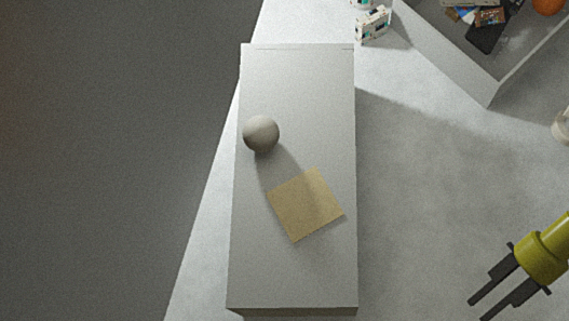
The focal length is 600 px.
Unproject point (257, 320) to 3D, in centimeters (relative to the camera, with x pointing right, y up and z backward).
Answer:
(-5.1, -31.1, -120.1)

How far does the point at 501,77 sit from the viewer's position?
1.314 m

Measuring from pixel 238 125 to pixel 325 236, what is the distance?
10.35 inches

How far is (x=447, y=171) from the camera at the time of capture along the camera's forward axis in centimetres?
125.9

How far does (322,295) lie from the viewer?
1.015 metres

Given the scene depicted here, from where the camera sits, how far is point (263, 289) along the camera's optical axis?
102.8 centimetres

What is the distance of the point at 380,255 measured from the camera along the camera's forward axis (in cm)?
121.7

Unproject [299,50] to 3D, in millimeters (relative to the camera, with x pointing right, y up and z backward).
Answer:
(30, 215, -1166)

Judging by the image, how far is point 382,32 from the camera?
1.366m

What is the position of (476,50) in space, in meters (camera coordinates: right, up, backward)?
(0.444, 0.254, -1.340)

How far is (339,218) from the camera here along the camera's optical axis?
41.47 inches

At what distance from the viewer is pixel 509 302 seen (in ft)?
2.893

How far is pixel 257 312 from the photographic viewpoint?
1113 mm
